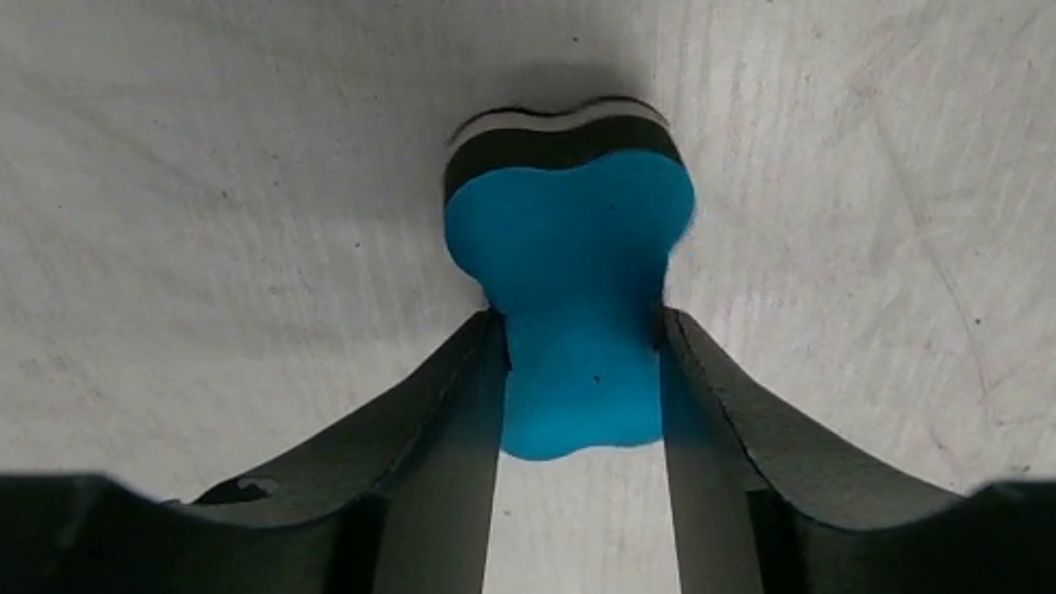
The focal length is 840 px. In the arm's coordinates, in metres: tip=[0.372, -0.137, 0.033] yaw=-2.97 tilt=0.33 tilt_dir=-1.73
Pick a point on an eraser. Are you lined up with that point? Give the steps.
Eraser: pixel (570, 251)
Going straight down, the gripper lands at: (580, 326)
Error right in the picture: about -0.002 m
Error up in the picture: about 0.021 m
Picture right, in the arm's axes = (cos(yaw), sin(yaw)) = (cos(-2.97), sin(-2.97)) = (-0.985, -0.171)
Picture up, in the arm's axes = (-sin(yaw), cos(yaw)) = (0.171, -0.985)
Move = error right * picture right + error up * picture up = -0.002 * (-0.985, -0.171) + 0.021 * (0.171, -0.985) = (0.006, -0.020) m
Target = tip + move = (0.372, -0.137) + (0.006, -0.020) = (0.378, -0.157) m
Length of the move = sqrt(0.006^2 + (-0.020)^2) = 0.021 m
Lined up (within 0.02 m)? 0.021 >= 0.02, so no
